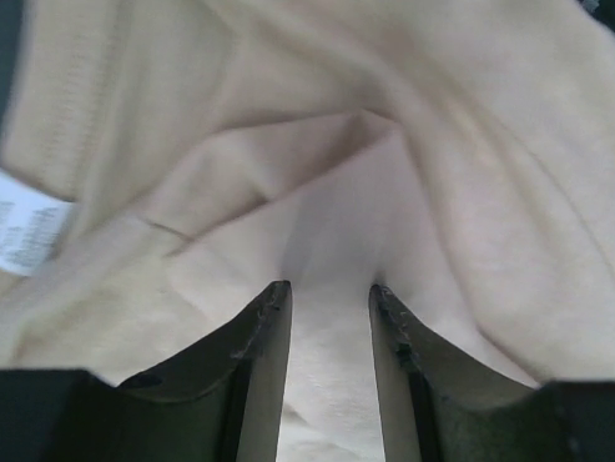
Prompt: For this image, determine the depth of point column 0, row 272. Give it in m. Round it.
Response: Point column 0, row 272 sits about 0.16 meters away.

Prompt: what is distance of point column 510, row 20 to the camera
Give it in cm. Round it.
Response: Approximately 14 centimeters.

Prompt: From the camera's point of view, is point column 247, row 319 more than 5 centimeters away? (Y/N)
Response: Y.

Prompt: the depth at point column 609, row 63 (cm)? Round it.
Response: Close to 14 centimeters.

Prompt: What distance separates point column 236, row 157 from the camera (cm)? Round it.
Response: Roughly 14 centimeters from the viewpoint.

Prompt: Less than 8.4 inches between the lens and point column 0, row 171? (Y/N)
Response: Y.

